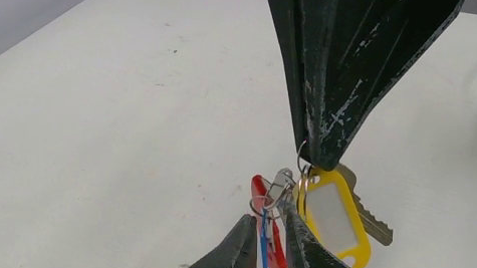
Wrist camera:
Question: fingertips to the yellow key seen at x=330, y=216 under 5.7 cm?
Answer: yes

